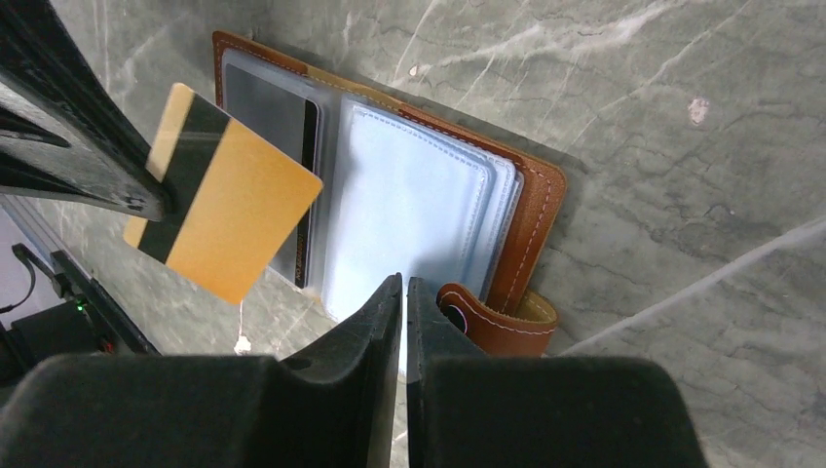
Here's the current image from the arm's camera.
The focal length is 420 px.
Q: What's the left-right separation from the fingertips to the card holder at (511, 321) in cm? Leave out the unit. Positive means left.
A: -3.1
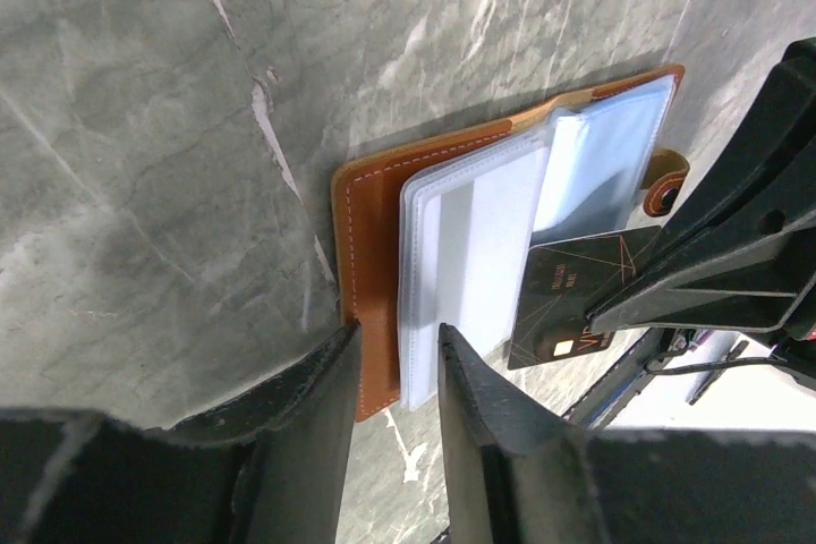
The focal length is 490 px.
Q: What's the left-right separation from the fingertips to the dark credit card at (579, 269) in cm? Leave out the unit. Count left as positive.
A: -7.2
